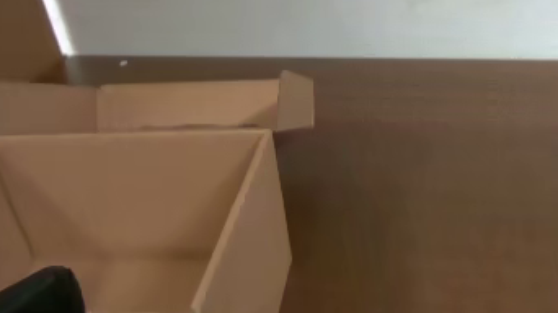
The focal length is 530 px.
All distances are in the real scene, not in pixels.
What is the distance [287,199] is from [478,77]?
26.9cm

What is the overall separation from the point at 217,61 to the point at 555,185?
44.1 cm

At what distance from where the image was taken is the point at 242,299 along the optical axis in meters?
0.257

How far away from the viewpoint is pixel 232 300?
9.46 inches

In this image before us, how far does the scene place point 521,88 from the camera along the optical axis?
512 millimetres

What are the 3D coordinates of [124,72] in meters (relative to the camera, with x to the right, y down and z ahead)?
(-0.193, -0.108, 0.692)

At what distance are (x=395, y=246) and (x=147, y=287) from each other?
0.165m

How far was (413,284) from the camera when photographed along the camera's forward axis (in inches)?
12.94

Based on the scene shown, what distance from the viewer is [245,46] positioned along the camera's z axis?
680 mm

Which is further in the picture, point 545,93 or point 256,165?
point 545,93

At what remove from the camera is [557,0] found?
20.57 inches

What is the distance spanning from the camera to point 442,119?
483 mm

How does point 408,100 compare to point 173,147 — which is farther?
point 408,100

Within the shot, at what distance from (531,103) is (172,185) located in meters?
0.346

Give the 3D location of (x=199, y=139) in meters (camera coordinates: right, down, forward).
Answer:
(-0.045, -0.011, 0.317)

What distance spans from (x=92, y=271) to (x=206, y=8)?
0.384m

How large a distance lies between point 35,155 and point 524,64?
478 mm

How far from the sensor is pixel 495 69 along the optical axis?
555 millimetres

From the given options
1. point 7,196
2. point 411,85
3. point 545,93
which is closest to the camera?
point 7,196

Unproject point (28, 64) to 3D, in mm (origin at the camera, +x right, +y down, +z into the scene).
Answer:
(-321, -121, 718)

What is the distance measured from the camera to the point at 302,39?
2.126 feet

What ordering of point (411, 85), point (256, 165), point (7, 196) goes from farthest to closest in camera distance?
1. point (411, 85)
2. point (7, 196)
3. point (256, 165)
